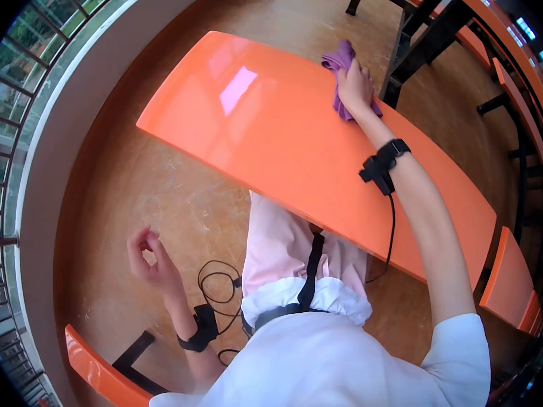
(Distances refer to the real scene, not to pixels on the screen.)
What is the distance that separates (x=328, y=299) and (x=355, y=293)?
0.290 ft

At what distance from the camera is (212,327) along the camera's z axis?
318mm

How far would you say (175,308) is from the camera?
256mm

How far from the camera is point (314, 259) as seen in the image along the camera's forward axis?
1.591 feet

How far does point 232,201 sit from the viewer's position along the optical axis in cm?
78.1

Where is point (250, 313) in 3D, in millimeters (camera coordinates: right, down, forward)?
(-47, 233, 401)

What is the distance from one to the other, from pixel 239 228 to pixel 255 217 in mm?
248

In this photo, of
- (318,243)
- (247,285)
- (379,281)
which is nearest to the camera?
(247,285)

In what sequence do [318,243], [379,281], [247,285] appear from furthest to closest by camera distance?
[379,281]
[318,243]
[247,285]

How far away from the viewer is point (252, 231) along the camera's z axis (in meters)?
0.540

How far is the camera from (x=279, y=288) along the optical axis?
415 mm

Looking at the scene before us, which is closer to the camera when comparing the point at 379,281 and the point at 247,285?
the point at 247,285

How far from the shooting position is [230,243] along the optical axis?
78.1 cm

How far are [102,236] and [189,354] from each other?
89.5 centimetres

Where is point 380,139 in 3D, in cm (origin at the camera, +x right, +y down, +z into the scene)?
(16.0, -9.6, 26.9)

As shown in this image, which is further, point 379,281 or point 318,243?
point 379,281

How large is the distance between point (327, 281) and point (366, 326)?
692 mm

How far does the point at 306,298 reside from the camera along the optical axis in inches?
14.98

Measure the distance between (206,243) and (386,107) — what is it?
2.387ft

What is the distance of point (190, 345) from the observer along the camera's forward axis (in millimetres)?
266

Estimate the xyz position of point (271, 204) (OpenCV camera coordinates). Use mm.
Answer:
(1, 4, 521)

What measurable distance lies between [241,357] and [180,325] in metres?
0.118
